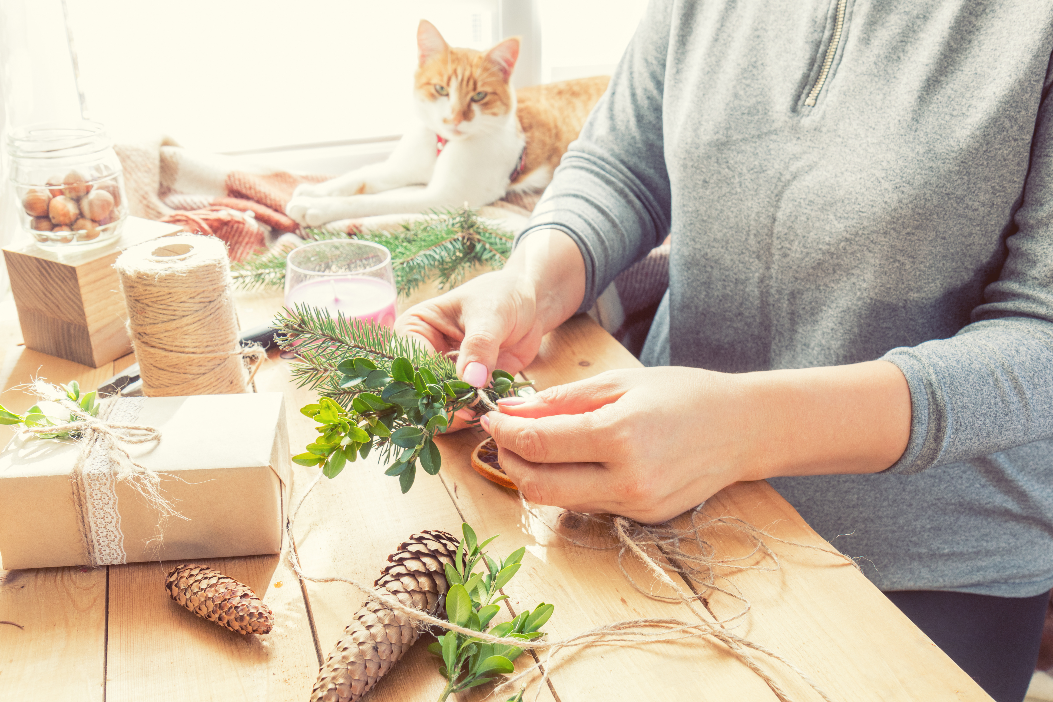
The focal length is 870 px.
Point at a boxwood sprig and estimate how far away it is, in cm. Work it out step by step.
Position in the image: (392, 416)
Opposite edges: (293, 458), (529, 382)
Apparent size = √((529 − 293)² + (458 − 382)²) = 248 px
Real size ≈ 15.6 cm
Depth = focal length × real size ÷ apparent size = 870 × 15.6 ÷ 248 = 54.7 cm
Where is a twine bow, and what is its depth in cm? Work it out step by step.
Position in the image: (107, 445)
Opposite edges: (34, 382), (183, 517)
Apparent size = √((183 − 34)² + (517 − 382)²) = 201 px
Real size ≈ 12.3 cm
Depth = focal length × real size ÷ apparent size = 870 × 12.3 ÷ 201 = 53.2 cm
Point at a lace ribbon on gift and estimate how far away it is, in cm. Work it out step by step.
Position in the image: (106, 470)
Opposite edges: (64, 393), (123, 561)
Apparent size = √((123 − 64)² + (561 − 393)²) = 178 px
Real size ≈ 10.8 cm
Depth = focal length × real size ÷ apparent size = 870 × 10.8 ÷ 178 = 52.8 cm
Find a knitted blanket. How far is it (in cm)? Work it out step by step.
Position in the image: (262, 220)
Opposite edges: (123, 165), (662, 292)
Apparent size = √((662 − 123)² + (292 − 165)²) = 554 px
Real size ≈ 72.8 cm
Depth = focal length × real size ÷ apparent size = 870 × 72.8 ÷ 554 = 114.3 cm
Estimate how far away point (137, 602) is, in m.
0.514
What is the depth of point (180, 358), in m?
0.628
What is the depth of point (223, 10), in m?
1.311
